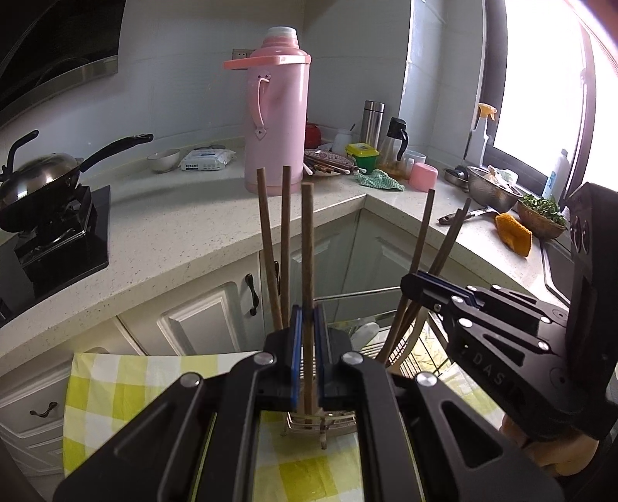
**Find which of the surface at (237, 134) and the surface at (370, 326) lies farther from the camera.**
surface at (237, 134)

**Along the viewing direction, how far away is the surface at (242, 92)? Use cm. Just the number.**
73.7

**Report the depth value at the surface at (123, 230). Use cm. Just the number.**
36.0

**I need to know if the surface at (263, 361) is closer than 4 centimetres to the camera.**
Nope

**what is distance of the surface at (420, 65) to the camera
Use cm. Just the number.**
55.2

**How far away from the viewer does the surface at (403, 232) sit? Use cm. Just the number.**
52.7

